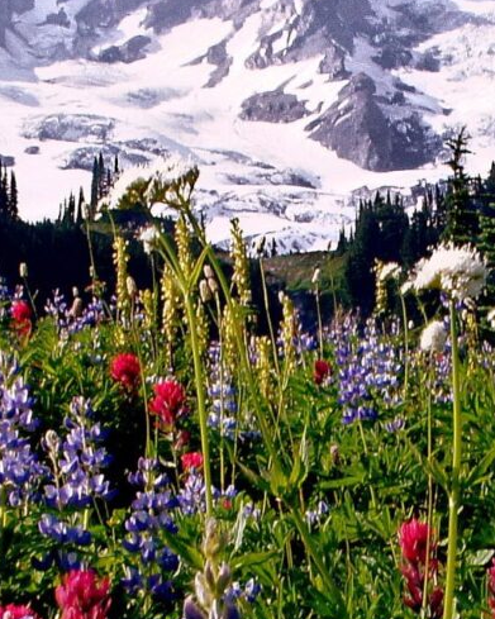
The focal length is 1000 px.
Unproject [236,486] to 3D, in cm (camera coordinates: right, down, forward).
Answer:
(-7, 101, 577)

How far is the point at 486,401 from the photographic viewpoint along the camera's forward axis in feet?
22.2

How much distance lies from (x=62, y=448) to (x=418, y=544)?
2.07 m

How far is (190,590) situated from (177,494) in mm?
1555

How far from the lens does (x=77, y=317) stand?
31.2ft

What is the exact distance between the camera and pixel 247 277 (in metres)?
7.06

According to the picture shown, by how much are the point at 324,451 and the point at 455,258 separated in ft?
11.0

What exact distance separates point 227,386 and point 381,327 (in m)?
5.35

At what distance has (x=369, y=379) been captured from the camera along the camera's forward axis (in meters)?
6.57

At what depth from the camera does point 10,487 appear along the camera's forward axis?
3.85m

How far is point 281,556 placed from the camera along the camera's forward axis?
3.89 meters

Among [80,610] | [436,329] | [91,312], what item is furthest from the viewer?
[91,312]

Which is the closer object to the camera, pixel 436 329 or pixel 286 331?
pixel 436 329

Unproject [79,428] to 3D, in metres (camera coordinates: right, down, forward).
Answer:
(-0.68, 0.48, 4.03)

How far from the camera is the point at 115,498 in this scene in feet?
19.0

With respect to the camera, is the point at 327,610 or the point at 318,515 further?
the point at 318,515

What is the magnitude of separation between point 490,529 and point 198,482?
1.31m

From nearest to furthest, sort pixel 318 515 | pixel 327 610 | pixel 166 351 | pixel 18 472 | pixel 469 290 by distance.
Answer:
1. pixel 469 290
2. pixel 327 610
3. pixel 18 472
4. pixel 318 515
5. pixel 166 351

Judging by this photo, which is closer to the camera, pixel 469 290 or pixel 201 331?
pixel 469 290

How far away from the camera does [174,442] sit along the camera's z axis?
4.79 metres

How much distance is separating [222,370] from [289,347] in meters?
0.95

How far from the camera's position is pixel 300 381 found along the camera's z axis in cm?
708

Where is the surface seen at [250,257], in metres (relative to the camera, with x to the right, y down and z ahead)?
(0.02, -0.37, 7.05)
